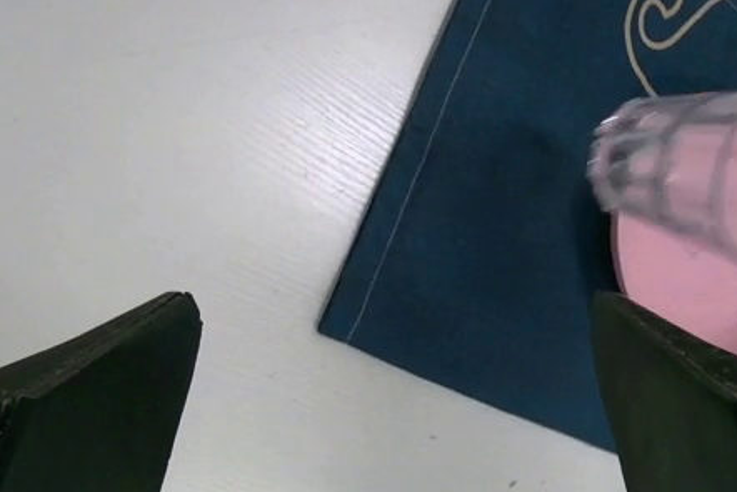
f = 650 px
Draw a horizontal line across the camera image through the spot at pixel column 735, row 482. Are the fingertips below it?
No
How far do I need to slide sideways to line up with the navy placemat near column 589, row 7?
0.125m to the right
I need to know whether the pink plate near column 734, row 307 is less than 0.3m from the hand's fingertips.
No
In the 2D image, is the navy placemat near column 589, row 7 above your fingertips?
Yes
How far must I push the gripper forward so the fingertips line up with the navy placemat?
0.320m
